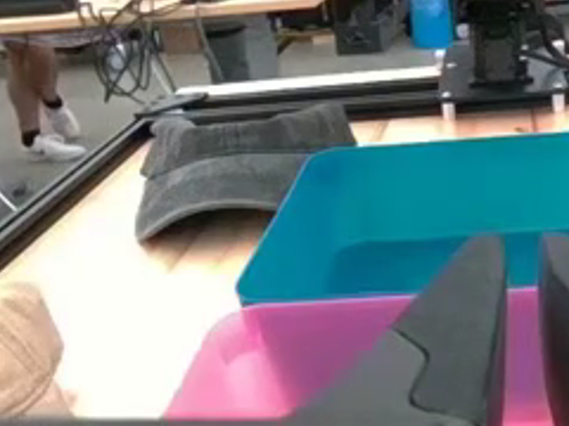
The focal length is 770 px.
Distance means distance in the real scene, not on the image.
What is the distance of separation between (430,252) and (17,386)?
0.877ft

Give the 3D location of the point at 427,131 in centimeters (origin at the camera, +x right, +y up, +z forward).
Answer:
(14.1, 8.0, 74.5)

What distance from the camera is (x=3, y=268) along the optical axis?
2.106 feet

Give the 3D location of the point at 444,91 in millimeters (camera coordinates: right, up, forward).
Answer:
(165, 126, 777)

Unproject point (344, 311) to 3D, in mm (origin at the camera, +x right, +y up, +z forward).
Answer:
(28, -44, 353)

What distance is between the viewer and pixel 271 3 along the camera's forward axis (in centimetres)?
210.1

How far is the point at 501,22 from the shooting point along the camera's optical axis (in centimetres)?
71.3

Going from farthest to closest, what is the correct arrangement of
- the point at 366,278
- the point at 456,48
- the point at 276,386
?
1. the point at 456,48
2. the point at 366,278
3. the point at 276,386

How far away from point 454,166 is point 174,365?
0.718 ft

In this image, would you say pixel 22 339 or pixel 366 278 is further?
pixel 366 278

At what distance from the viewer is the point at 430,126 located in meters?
0.750

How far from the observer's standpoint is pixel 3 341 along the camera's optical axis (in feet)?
1.321

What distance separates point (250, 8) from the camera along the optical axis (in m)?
2.111

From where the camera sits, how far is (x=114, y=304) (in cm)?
55.4

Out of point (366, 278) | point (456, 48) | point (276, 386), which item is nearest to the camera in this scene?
point (276, 386)

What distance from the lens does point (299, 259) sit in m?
0.488

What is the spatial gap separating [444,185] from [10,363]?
0.285 meters

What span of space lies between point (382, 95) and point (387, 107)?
0.100 feet

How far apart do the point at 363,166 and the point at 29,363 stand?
9.60 inches

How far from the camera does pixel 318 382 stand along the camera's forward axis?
365 millimetres

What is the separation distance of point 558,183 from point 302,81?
1.494 ft
